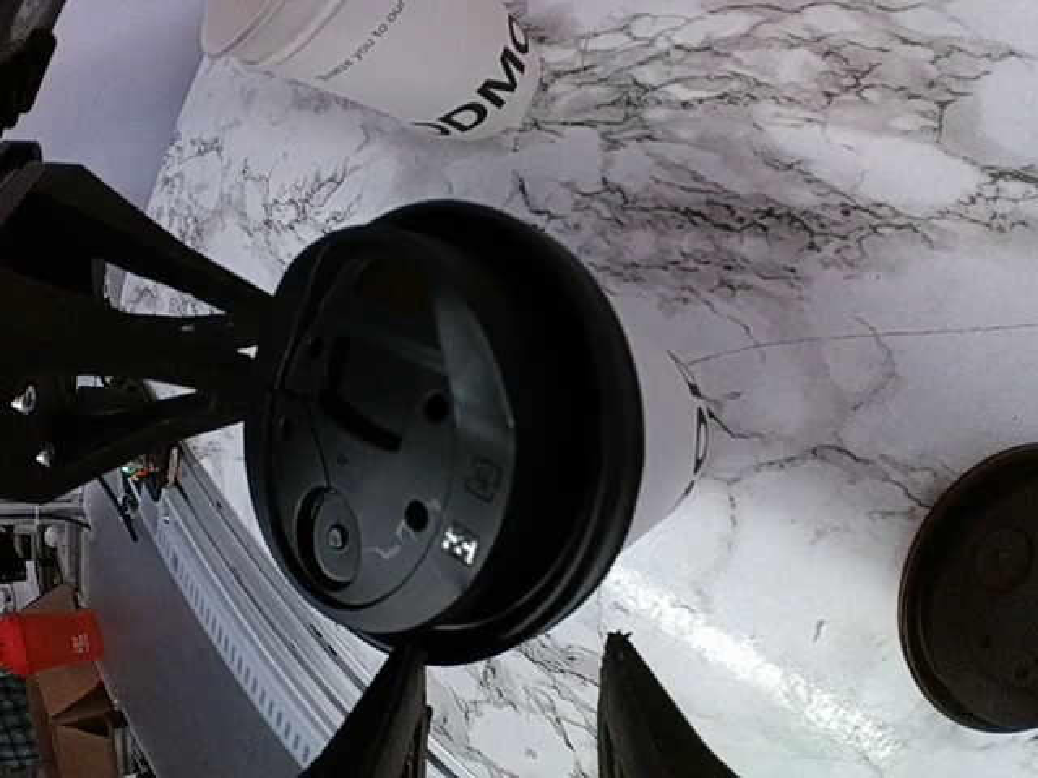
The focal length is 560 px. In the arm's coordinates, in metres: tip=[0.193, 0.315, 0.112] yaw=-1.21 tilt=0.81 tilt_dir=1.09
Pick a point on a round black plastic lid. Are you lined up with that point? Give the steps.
Round black plastic lid: at (967, 611)
Spot straight below the gripper: (682, 565)
Offset right in the picture ≈ 0.094 m
Offset up in the picture ≈ -0.010 m
Picture right, in the arm's axes = (cos(yaw), sin(yaw)) = (cos(-1.21), sin(-1.21)) = (0.353, -0.936)
Picture up, in the arm's axes = (-sin(yaw), cos(yaw)) = (0.936, 0.353)
Move = offset right × picture right + offset up × picture up = 0.094 × (0.353, -0.936) + (-0.010) × (0.936, 0.353) = (0.024, -0.092) m
Goal = tip + move = (0.193, 0.315) + (0.024, -0.092) = (0.217, 0.223) m
Length of the move = √(0.024² + (-0.092)²) = 0.095 m
Lined up (within 0.02 m)? 0.095 ≥ 0.02, so no
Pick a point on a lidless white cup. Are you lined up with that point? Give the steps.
Lidless white cup: at (448, 65)
Spot straight below the gripper: (682, 565)
Offset right in the picture ≈ -0.057 m
Offset up in the picture ≈ 0.181 m
Picture right, in the arm's axes = (cos(yaw), sin(yaw)) = (cos(-1.21), sin(-1.21)) = (0.353, -0.936)
Picture up, in the arm's axes = (-sin(yaw), cos(yaw)) = (0.936, 0.353)
Move = offset right × picture right + offset up × picture up = -0.057 × (0.353, -0.936) + 0.181 × (0.936, 0.353) = (0.149, 0.117) m
Goal = tip + move = (0.193, 0.315) + (0.149, 0.117) = (0.342, 0.432) m
Length of the move = √(0.149² + 0.117²) = 0.189 m
Lined up (within 0.02 m)? 0.189 ≥ 0.02, so no
